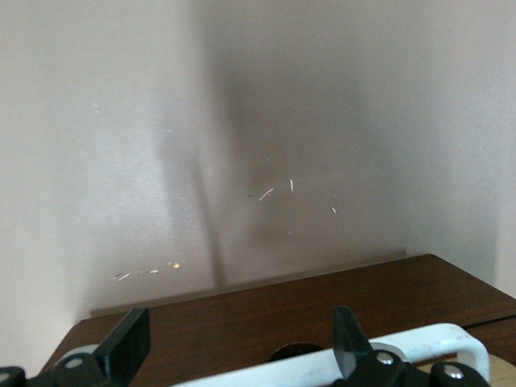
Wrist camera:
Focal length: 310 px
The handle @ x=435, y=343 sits 10.1 centimetres from the gripper's fingertips.
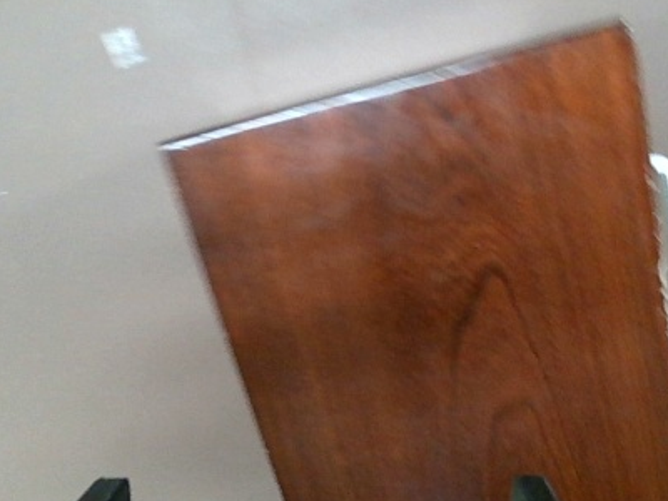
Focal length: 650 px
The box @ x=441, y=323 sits 22.1 centimetres from the gripper's fingertips.
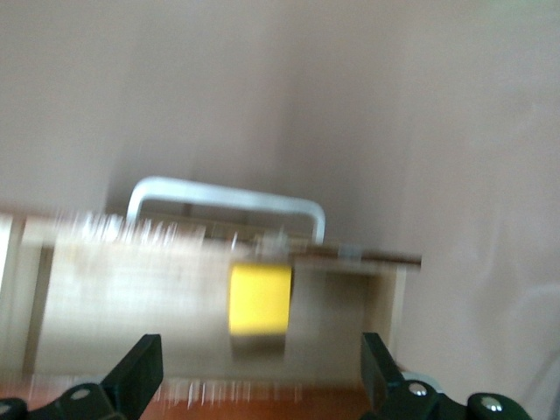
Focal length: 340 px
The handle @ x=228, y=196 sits 29.2 centimetres from the gripper's fingertips.
